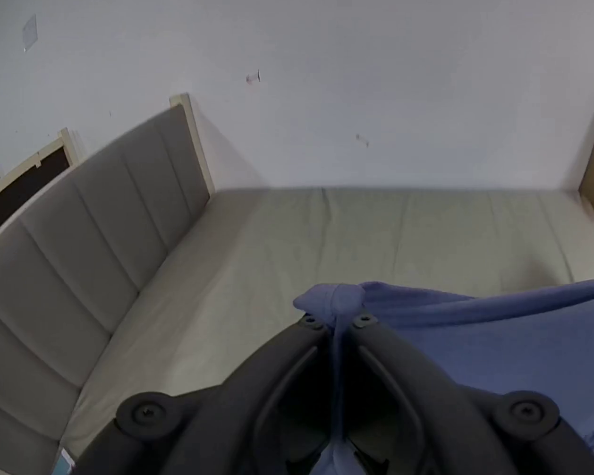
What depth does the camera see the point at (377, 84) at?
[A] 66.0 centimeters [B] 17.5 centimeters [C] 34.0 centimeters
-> A
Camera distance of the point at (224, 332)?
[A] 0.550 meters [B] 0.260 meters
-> A
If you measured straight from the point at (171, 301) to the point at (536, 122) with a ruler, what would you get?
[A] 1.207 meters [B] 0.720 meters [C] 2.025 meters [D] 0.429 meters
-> A
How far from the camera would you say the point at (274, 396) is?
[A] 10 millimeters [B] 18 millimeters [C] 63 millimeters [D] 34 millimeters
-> C
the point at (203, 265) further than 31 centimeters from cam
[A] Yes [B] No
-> A
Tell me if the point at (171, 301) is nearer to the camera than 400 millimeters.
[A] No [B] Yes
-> A
